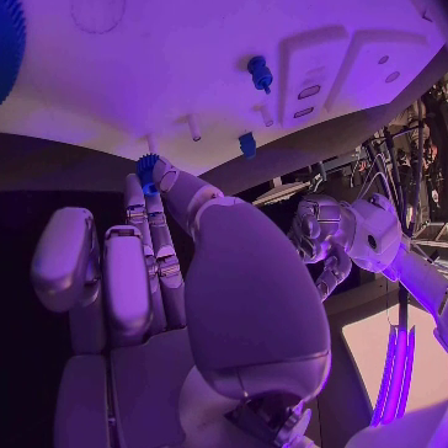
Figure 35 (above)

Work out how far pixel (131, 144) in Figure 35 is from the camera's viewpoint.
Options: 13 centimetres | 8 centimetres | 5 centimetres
13 centimetres
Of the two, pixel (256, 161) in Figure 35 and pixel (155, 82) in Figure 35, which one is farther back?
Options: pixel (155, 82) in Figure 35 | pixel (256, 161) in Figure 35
pixel (256, 161) in Figure 35
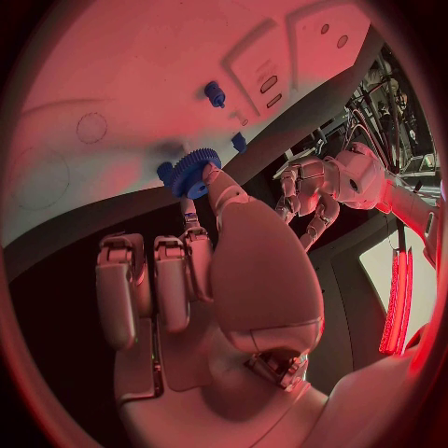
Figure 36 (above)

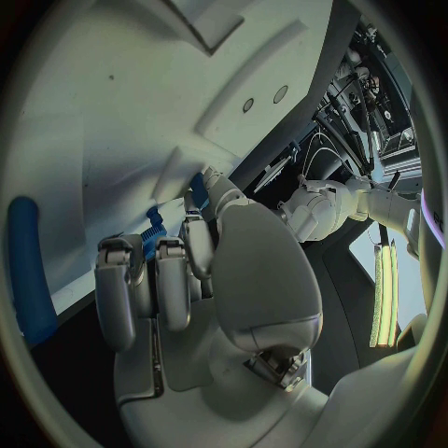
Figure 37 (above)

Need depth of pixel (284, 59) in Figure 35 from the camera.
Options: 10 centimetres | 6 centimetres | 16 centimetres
10 centimetres
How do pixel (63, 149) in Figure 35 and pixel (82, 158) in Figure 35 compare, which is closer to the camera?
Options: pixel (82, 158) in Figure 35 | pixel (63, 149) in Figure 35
pixel (63, 149) in Figure 35
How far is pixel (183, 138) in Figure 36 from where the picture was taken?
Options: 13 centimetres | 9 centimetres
13 centimetres
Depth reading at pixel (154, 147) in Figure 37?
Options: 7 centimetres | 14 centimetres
7 centimetres
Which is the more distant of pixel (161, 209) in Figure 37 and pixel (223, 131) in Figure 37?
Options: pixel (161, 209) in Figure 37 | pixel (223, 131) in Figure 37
pixel (161, 209) in Figure 37
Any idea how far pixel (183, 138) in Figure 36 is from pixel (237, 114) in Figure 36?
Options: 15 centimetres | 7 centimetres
7 centimetres
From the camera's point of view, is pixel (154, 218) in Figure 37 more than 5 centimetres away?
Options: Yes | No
Yes
